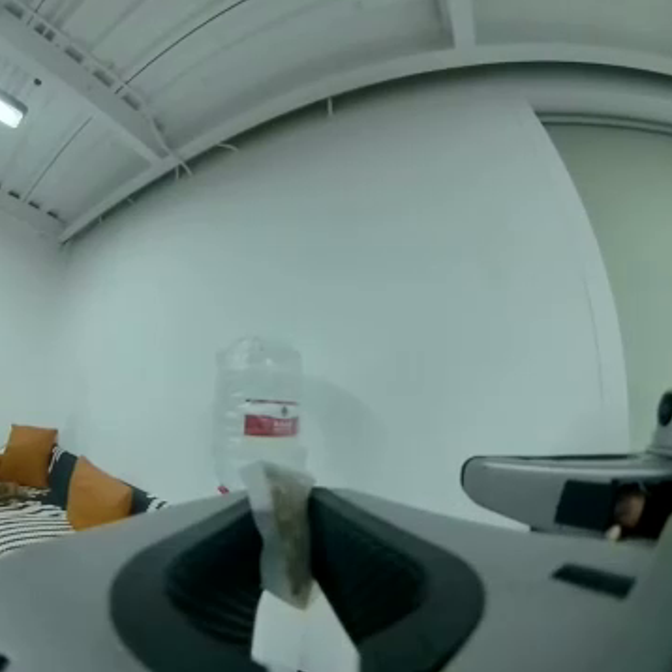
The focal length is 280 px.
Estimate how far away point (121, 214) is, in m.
2.082
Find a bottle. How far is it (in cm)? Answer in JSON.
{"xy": [256, 398], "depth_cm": 75.1}
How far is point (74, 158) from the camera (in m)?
1.637
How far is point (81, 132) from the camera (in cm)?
141.8
